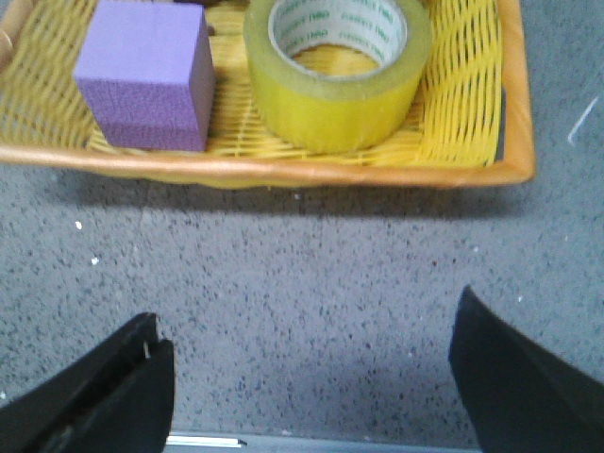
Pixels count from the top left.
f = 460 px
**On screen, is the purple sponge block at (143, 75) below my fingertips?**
no

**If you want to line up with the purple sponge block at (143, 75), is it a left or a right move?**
left

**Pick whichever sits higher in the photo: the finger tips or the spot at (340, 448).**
the finger tips

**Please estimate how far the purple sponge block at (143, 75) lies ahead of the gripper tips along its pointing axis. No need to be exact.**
16 cm

